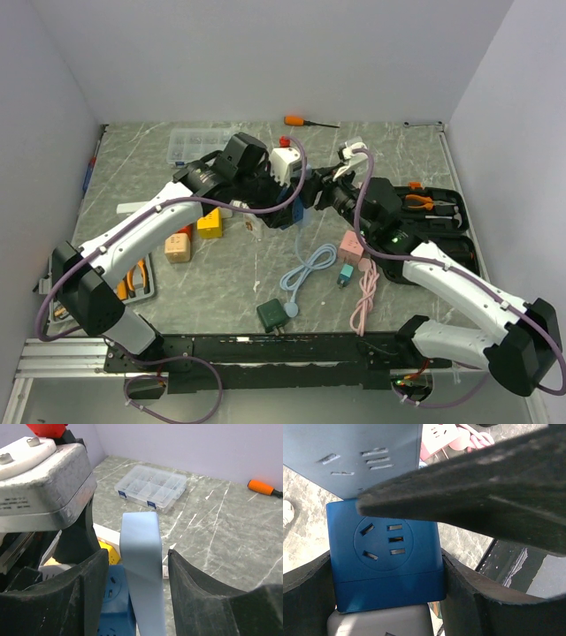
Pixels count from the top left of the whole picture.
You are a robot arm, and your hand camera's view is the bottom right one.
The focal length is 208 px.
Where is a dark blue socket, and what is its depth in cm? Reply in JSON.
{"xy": [385, 554], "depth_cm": 10.6}
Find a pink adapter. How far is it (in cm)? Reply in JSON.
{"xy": [441, 431], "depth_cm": 31.2}
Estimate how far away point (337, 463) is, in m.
0.067
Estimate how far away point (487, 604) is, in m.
0.062
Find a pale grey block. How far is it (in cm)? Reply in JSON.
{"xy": [381, 625], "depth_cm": 10.3}
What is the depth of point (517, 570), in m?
0.413
